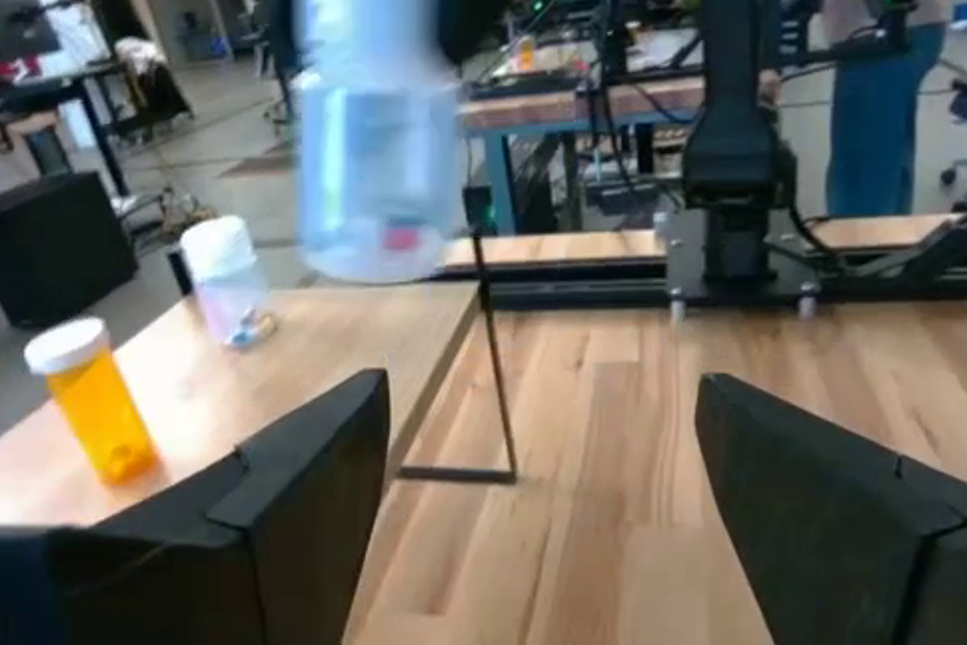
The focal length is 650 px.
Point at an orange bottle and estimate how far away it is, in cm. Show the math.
Position in the image: (96, 396)
Endpoints: (56, 325), (133, 479)
Apparent span = sqrt((133 - 56)^2 + (479 - 325)^2) = 172 px
Physical span ≈ 6.6 cm
Distance from the camera = focal length * physical span / apparent span = 650 * 6.6 / 172 = 24.9 cm
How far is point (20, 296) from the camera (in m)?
2.890
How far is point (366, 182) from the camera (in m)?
0.149
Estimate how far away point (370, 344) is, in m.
0.322
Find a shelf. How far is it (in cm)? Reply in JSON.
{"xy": [284, 354], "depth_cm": 32.5}
